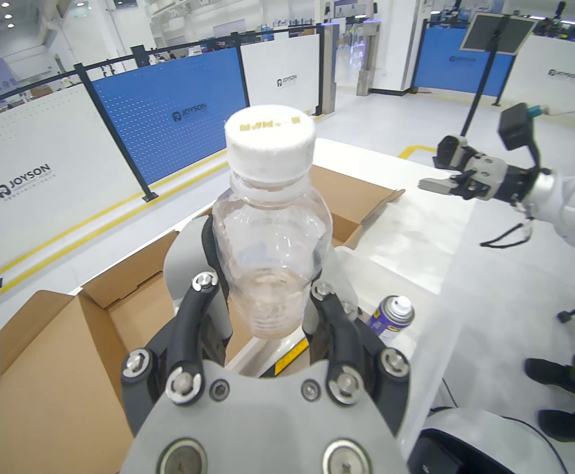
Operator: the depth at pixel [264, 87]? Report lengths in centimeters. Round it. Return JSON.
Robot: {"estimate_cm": 265}
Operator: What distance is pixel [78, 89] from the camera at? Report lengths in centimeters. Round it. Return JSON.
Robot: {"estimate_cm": 145}
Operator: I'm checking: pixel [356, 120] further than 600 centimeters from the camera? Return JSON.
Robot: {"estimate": false}
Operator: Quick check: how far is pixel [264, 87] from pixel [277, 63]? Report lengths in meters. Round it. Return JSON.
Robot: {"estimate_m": 0.35}
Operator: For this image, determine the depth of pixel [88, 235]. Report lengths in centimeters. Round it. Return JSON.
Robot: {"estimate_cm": 186}
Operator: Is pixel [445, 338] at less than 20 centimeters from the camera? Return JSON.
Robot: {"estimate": false}
